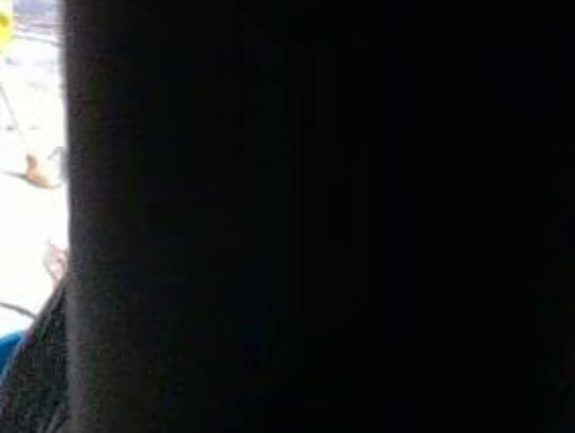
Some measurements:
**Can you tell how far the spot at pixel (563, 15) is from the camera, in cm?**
5.2

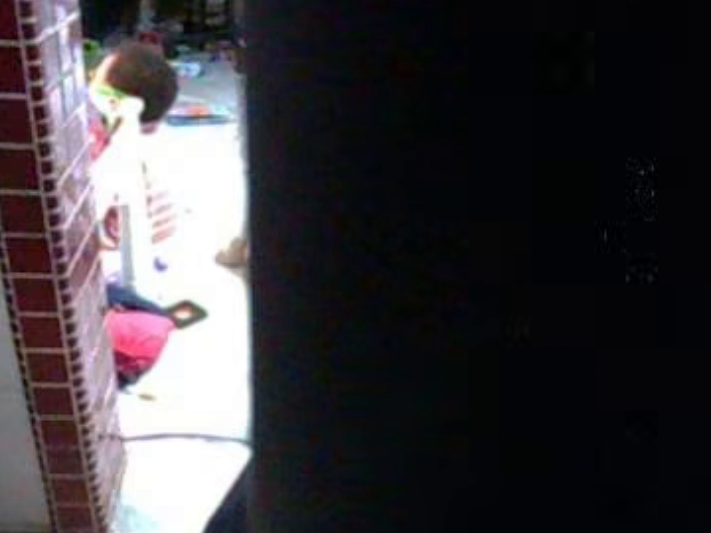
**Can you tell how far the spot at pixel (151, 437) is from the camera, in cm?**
124.4

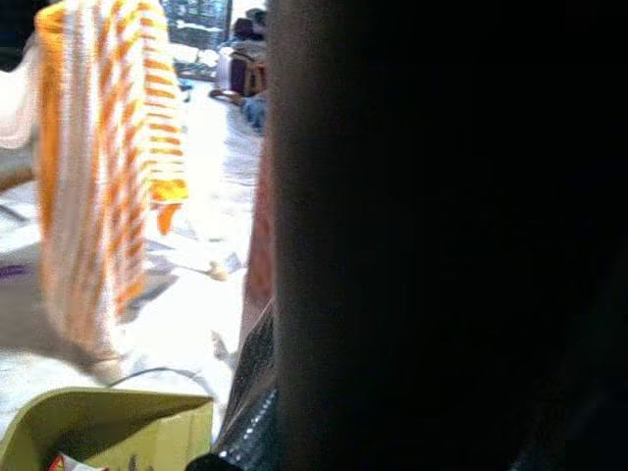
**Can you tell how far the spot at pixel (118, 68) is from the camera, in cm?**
81.7

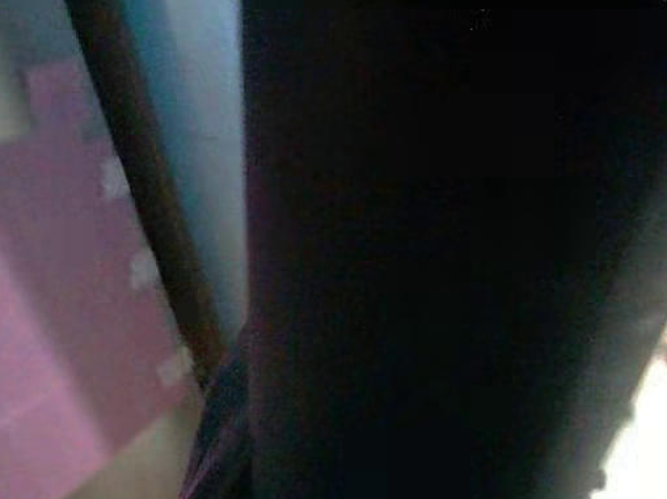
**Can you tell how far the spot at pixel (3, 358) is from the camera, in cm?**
42.7

